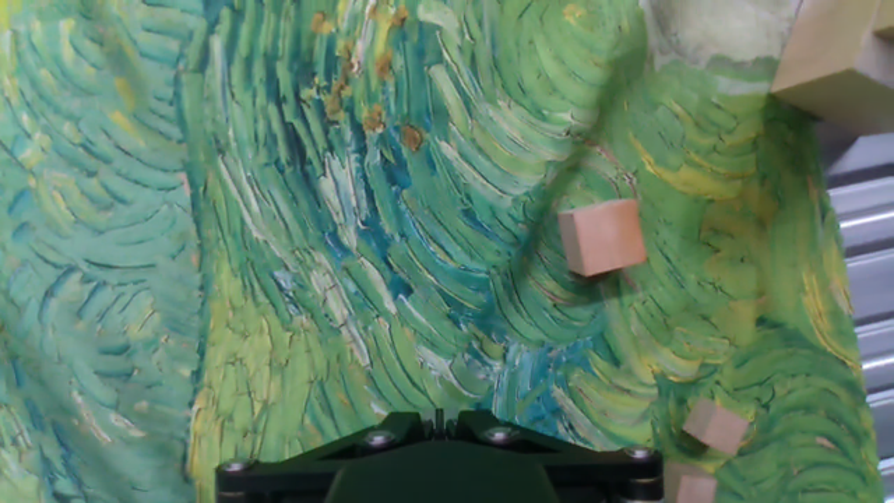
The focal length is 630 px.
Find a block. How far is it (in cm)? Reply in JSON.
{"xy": [601, 229], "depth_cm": 30.3}
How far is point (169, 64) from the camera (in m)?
0.302
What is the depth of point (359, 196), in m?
0.318
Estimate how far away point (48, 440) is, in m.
0.306
